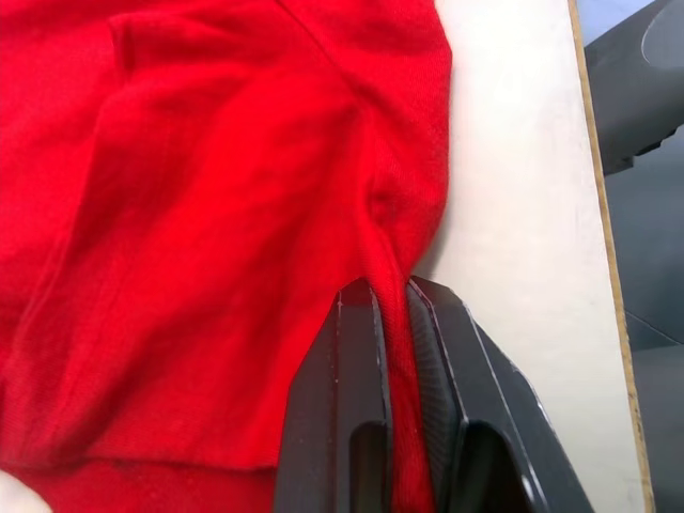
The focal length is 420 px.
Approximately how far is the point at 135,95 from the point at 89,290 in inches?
2.10

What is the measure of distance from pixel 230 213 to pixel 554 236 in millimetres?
79

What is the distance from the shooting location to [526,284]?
0.324ft

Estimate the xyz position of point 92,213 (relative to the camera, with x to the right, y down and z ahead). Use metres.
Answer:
(-0.061, -0.010, 0.103)

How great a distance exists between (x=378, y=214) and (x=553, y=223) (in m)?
0.043

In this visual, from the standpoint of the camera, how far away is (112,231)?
104 millimetres

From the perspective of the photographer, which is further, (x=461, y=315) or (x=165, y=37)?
(x=165, y=37)

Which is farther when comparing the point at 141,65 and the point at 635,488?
the point at 141,65

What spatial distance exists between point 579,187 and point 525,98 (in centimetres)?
2.8

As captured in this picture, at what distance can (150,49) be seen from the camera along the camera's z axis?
12.1 centimetres

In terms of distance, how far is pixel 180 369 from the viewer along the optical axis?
0.304 feet

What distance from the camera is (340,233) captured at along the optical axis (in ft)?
0.337

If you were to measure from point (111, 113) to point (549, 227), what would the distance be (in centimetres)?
11.5

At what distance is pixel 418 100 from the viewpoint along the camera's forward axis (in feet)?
0.363

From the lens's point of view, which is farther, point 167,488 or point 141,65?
point 141,65

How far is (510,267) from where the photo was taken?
10.1 cm

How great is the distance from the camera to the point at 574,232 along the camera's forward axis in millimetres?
100

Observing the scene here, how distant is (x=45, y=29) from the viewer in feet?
0.463

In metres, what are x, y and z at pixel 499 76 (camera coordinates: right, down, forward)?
(0.044, -0.049, 0.115)

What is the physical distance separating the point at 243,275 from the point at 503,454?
6.6 cm

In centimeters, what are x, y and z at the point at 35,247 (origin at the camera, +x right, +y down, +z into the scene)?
(-7.7, -0.2, 10.5)
